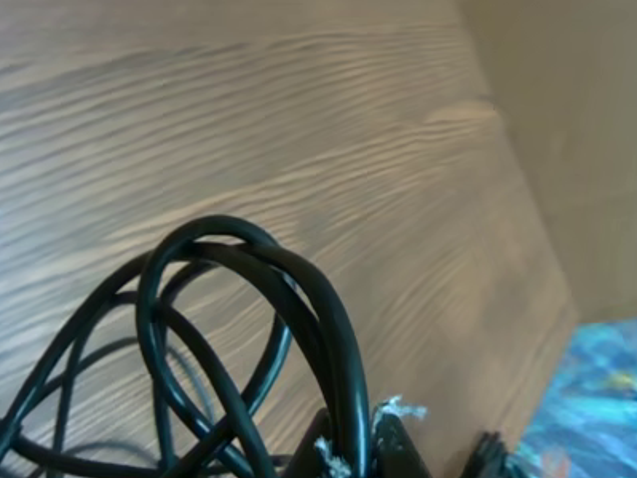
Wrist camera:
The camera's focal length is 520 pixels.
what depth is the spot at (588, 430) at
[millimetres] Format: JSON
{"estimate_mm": 968}
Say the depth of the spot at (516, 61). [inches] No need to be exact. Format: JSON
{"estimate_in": 32}
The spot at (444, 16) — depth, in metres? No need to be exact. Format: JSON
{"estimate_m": 0.79}
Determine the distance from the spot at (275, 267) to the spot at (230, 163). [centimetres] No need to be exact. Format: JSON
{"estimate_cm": 34}
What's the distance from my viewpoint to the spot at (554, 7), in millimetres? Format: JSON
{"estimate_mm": 745}
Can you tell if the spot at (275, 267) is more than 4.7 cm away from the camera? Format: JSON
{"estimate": true}
